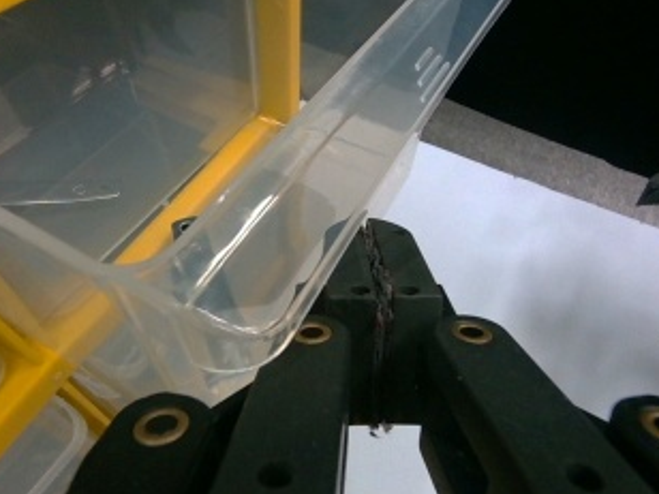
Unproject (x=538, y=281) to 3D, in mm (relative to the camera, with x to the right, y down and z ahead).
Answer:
(181, 30, 406)

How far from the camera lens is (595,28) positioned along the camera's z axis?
1.056m

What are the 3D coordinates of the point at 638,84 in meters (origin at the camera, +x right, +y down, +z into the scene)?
(0.731, -0.385, 1.102)

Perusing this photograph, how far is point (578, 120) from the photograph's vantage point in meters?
1.247

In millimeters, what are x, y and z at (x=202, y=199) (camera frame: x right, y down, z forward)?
(-44, -16, 159)

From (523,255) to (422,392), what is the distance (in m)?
0.375

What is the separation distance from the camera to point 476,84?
51.95 inches

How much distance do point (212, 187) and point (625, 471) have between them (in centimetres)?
14.3

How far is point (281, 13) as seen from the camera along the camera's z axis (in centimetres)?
15.5

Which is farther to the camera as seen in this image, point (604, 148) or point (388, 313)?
point (604, 148)

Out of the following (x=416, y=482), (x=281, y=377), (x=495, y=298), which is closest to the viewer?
(x=281, y=377)

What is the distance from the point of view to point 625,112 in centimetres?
116.7

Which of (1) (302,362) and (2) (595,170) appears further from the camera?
(2) (595,170)

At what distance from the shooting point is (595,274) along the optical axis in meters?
0.414

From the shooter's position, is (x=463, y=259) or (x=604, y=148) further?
(x=604, y=148)

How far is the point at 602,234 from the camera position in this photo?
1.445 feet

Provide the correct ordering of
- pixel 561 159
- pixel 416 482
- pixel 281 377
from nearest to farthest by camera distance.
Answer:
pixel 281 377
pixel 416 482
pixel 561 159

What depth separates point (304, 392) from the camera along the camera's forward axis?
0.205 ft

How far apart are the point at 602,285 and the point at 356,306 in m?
0.401

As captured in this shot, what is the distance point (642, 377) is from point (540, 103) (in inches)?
42.70

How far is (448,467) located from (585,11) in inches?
49.15

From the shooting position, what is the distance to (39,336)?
0.116 metres

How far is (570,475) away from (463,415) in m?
0.015
